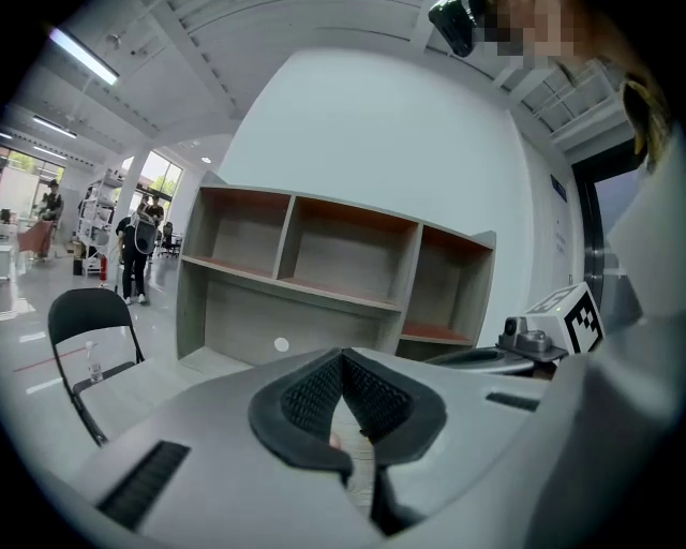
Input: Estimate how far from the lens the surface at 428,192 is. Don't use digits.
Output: nineteen inches
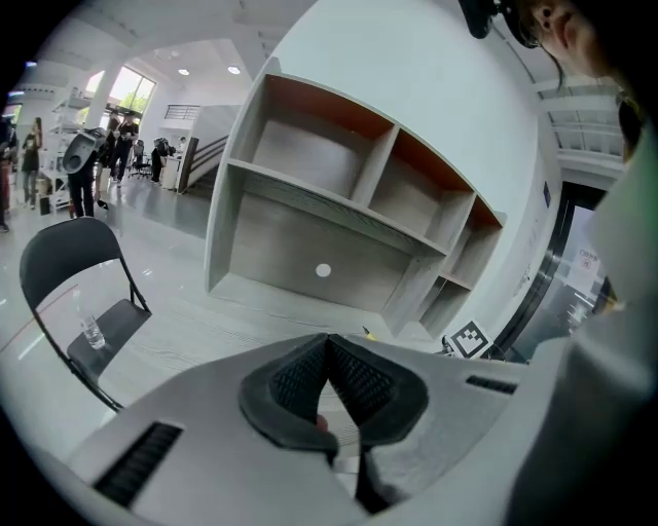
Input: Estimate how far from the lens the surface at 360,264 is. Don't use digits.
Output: twenty-one inches
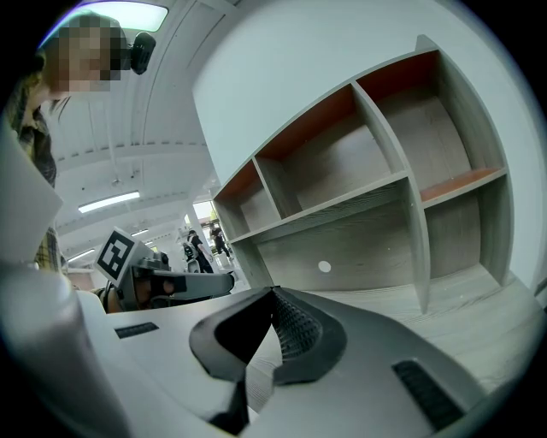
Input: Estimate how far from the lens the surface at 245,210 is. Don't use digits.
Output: twenty-five inches
